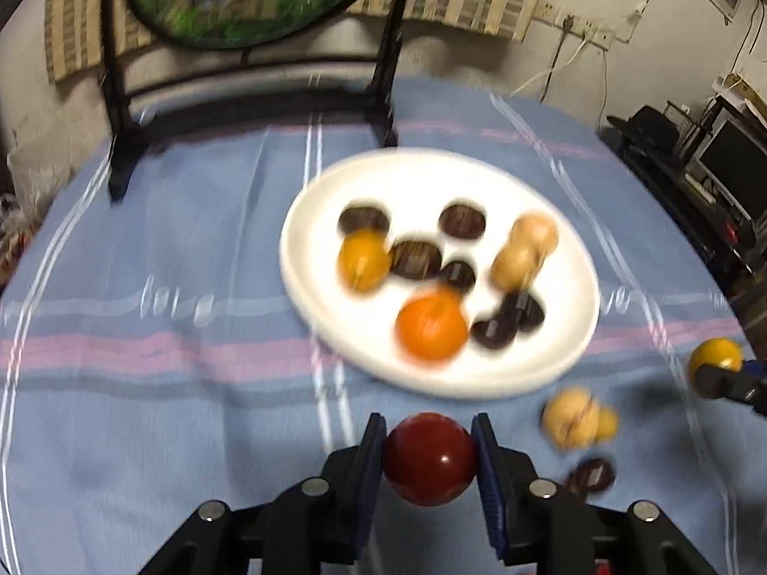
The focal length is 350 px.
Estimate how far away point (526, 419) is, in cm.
22.9
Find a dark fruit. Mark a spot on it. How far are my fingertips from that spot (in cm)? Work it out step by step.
Where the fingertips would meet: at (426, 423), depth ~ 13.1 cm
Dark fruit: at (456, 274), depth ~ 24.6 cm
Ahead = object depth - fingertip depth = 24.6 - 13.1 = 11.5 cm
Right of the fingertips ~ 2.2 cm
Down from the fingertips ~ -7.7 cm
Distance = sqrt(ahead**2 + right**2 + down**2) = sqrt(11.5**2 + 2.2**2 + (-7.7)**2) = 14.0 cm
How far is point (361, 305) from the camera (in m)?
0.244
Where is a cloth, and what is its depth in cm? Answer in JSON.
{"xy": [154, 376], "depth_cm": 17.8}
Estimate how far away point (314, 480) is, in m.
0.079
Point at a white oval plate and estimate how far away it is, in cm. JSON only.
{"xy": [409, 181], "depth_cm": 31.8}
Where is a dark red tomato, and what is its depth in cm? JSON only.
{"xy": [428, 453], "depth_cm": 10.0}
